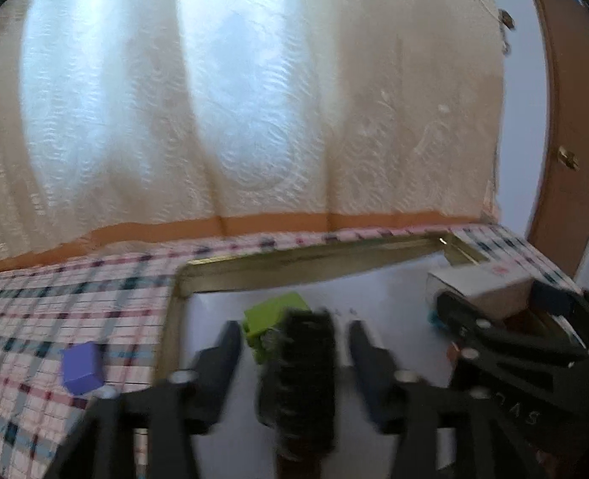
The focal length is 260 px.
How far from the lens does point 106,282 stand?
0.864 ft

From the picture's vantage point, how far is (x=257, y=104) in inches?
10.47

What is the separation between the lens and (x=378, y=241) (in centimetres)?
25.5

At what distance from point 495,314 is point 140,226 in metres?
0.41

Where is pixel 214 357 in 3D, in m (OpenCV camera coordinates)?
(-0.028, 0.041, 0.082)

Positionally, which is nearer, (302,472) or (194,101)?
(302,472)

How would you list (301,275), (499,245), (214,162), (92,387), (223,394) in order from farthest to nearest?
(499,245) > (214,162) > (301,275) > (92,387) > (223,394)

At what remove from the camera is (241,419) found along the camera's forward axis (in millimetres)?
130

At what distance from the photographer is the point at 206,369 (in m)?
0.07

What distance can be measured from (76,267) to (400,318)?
17.09 inches

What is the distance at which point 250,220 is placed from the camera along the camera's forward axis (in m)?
0.35

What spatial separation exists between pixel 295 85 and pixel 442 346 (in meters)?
0.30

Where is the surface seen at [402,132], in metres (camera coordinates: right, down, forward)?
(0.143, -0.146, 0.306)

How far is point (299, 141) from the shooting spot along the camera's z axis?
29.6 centimetres

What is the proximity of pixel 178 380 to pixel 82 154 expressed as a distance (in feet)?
1.23

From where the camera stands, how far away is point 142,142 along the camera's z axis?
26.2cm

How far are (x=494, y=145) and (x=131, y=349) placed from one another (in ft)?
1.86

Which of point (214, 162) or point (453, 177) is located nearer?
point (214, 162)

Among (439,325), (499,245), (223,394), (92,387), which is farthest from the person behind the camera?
(499,245)

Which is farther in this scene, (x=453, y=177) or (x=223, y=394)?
(x=453, y=177)

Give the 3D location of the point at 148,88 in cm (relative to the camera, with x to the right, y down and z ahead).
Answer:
(-16.3, -17.6, 22.3)

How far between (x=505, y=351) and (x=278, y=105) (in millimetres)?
297

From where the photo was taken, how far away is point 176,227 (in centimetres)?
33.1
